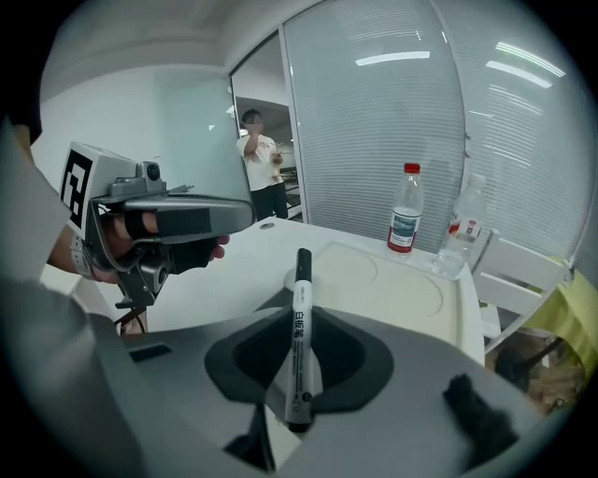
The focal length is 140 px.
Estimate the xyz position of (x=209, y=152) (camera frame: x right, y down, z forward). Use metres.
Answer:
(-0.988, -0.931, 1.221)

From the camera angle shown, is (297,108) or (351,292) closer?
(351,292)

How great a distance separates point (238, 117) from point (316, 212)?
1.635 metres

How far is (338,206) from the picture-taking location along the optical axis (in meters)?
1.054

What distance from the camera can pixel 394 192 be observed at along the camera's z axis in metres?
0.756

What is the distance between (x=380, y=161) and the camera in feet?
2.376

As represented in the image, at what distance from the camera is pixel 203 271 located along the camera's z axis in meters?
0.374

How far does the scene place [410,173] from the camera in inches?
8.94

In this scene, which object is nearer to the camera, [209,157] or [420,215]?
[420,215]

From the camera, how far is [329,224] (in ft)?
3.870

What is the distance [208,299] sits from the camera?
0.280 metres

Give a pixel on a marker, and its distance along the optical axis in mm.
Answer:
(302,307), 106 mm

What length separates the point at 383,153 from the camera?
69.3cm

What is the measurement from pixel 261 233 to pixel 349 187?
714 mm

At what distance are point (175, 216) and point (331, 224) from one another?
1.145 meters

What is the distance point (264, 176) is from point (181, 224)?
4.861 feet

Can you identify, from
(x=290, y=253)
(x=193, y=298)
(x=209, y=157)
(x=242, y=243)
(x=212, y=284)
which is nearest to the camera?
(x=193, y=298)

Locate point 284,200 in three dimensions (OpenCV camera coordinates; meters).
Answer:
(-0.209, -0.475, 1.686)
